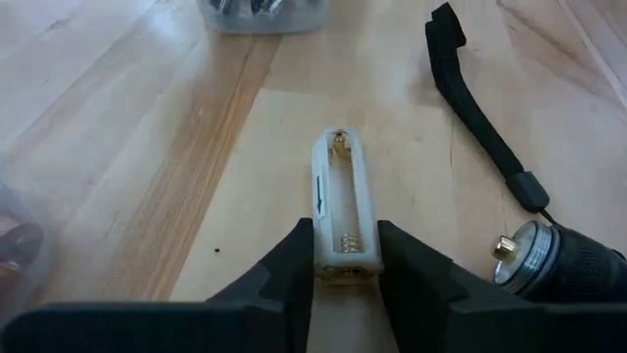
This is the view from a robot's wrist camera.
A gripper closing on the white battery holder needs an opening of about 2.0 centimeters.
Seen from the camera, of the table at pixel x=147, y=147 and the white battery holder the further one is the table.
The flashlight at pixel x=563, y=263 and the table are 15.3 centimeters apart.
